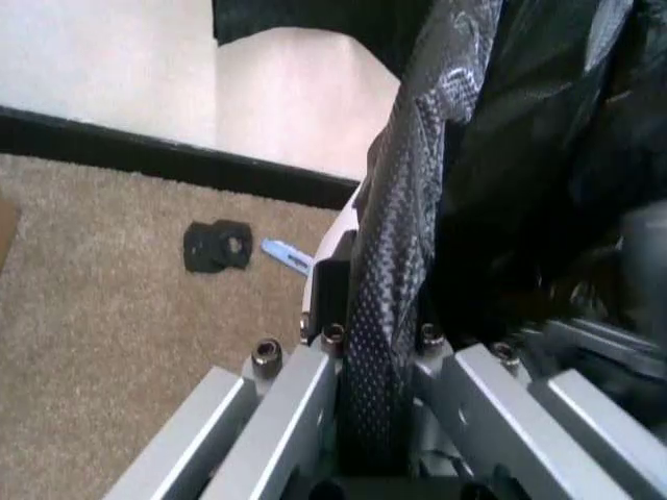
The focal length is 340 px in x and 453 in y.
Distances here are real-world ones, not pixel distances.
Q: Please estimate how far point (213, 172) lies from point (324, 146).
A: 162 mm
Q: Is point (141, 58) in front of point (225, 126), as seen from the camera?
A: yes
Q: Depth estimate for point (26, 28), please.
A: 330 mm
